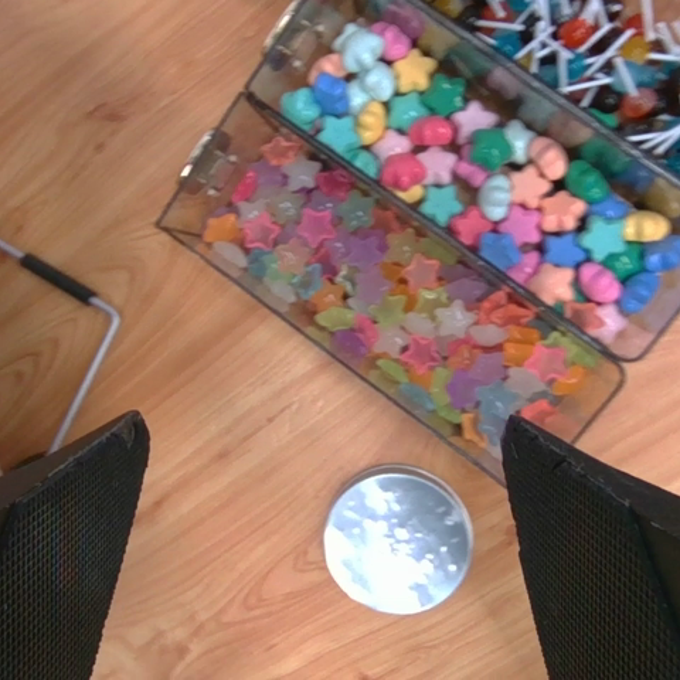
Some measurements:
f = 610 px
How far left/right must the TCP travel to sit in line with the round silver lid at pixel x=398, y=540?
Best guess: 4.2 cm to the right.

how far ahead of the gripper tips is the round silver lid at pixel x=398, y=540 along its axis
About 5.8 cm, forward only.

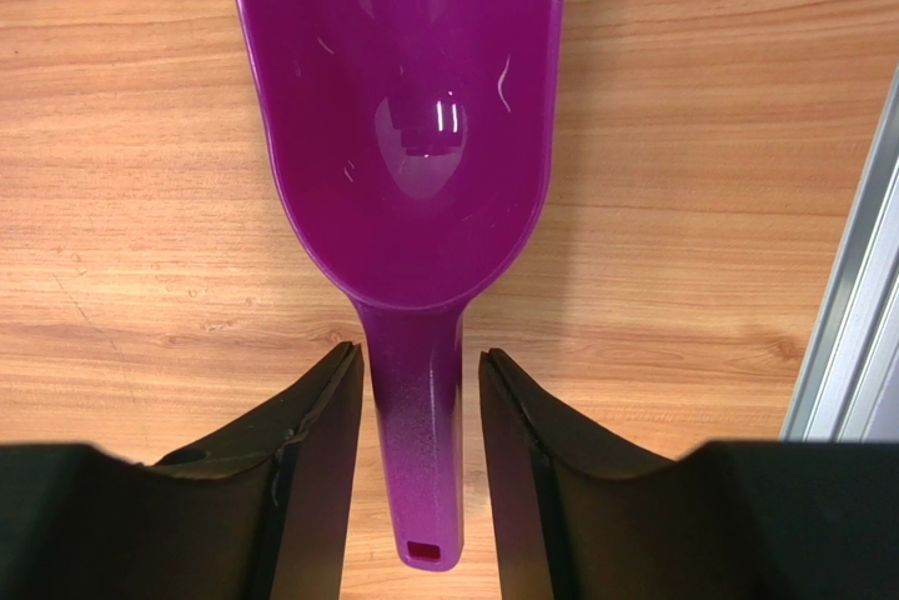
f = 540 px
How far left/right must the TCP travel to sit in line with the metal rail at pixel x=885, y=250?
Best guess: 14.2 cm to the right.

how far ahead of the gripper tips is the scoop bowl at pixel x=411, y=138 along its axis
About 2.6 cm, forward only.

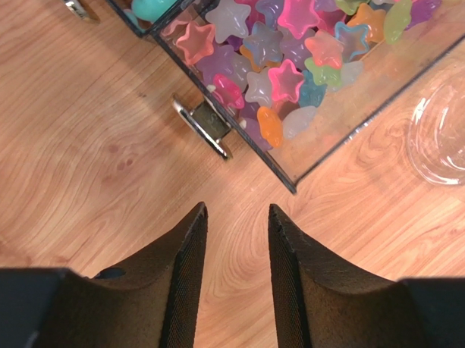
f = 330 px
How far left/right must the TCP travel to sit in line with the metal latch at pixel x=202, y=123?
Best guess: 1.7 cm to the left.

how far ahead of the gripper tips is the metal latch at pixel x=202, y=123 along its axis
About 4.0 cm, forward only.

